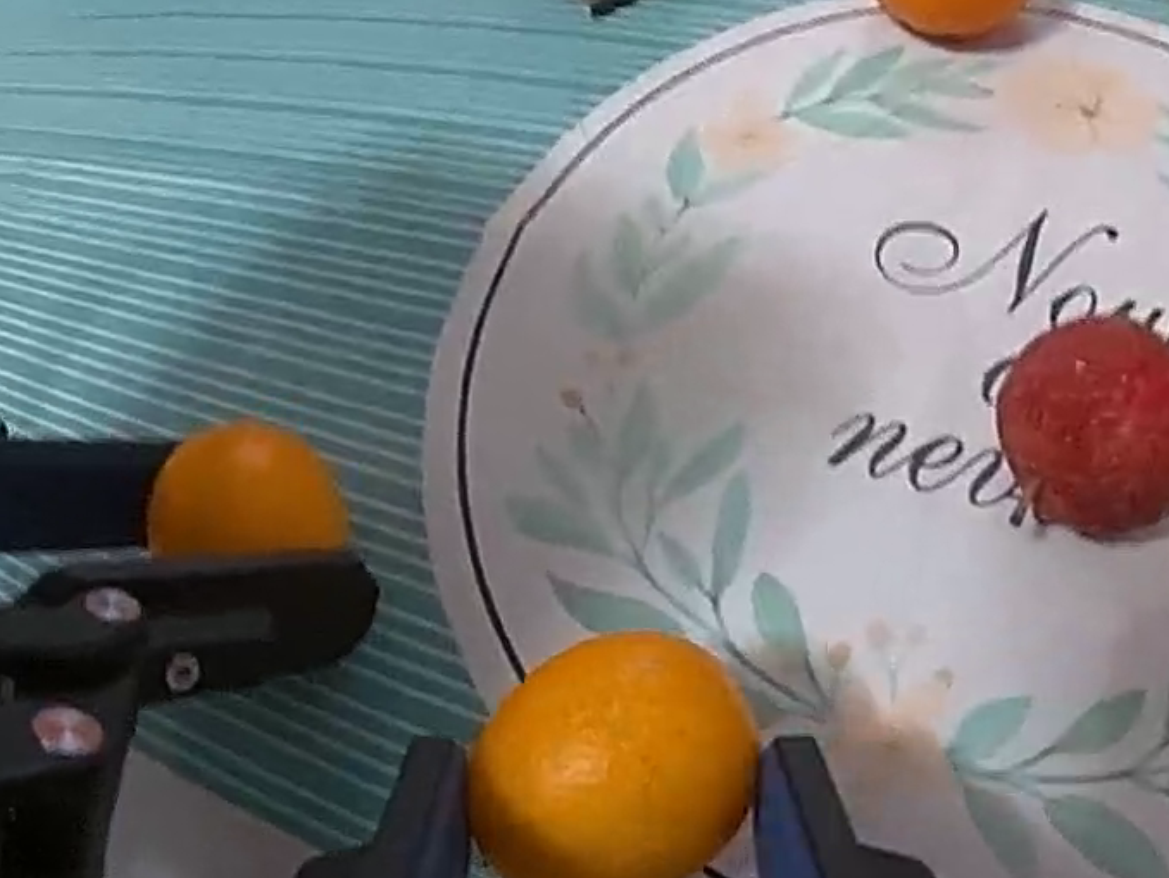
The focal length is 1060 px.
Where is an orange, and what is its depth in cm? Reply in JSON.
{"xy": [611, 770], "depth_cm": 10.7}
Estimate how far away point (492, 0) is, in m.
0.240
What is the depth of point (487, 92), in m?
0.224
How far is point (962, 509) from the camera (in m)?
0.160
